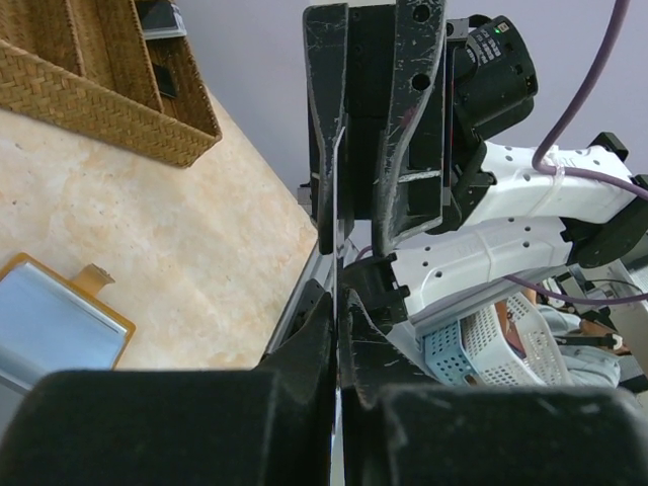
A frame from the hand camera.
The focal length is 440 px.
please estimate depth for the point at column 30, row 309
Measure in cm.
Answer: ~30.8cm.
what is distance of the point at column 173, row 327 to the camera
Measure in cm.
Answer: ~41.6cm.
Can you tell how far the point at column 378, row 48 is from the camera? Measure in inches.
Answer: ~7.9in.
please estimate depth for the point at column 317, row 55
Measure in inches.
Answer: ~7.6in.
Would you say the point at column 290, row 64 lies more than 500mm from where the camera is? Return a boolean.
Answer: True
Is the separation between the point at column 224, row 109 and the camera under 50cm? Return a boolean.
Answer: False
